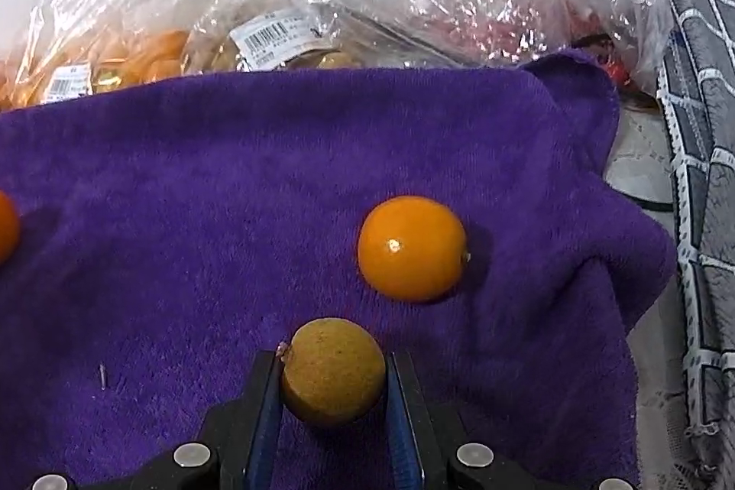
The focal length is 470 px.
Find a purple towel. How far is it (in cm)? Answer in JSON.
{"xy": [194, 217], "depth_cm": 19.6}
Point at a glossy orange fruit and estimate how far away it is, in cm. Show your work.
Position in the image: (410, 241)
Edges: (357, 249), (466, 249)
Span in pixels = 466 − 357 = 109 px
Real span ≈ 3.3 cm
Distance from the camera = focal length × real span ÷ span in pixels = 470 × 3.3 ÷ 109 = 14.2 cm
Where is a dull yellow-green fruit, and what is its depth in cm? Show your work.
Position in the image: (334, 372)
Edges: (333, 318), (333, 426)
Span in pixels = 426 − 318 = 108 px
Real span ≈ 2.7 cm
Distance from the camera = focal length × real span ÷ span in pixels = 470 × 2.7 ÷ 108 = 11.8 cm
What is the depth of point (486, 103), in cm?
18.5
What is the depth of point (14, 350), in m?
0.16
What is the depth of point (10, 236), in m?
0.19
